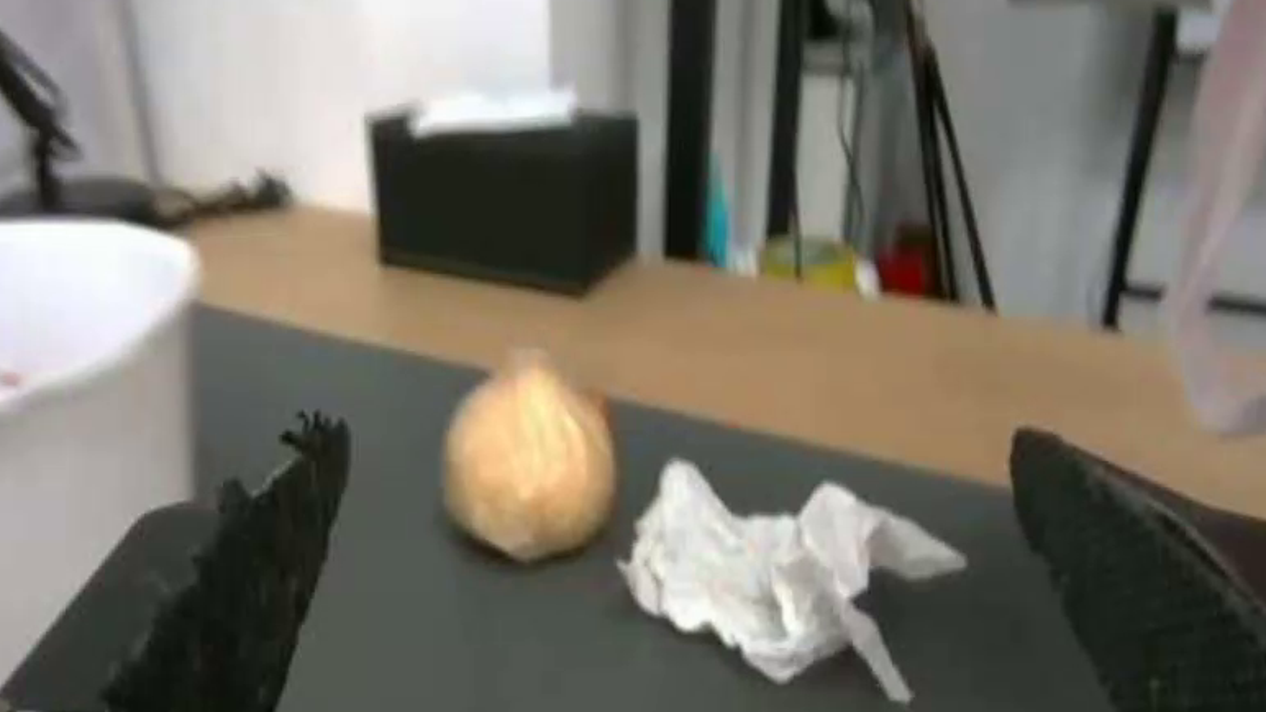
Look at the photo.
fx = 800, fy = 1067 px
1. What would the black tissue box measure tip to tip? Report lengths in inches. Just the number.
9.0
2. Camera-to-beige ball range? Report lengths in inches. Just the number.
13.4
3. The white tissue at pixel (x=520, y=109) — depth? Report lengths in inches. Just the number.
25.8
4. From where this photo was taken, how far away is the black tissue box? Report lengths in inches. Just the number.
25.9
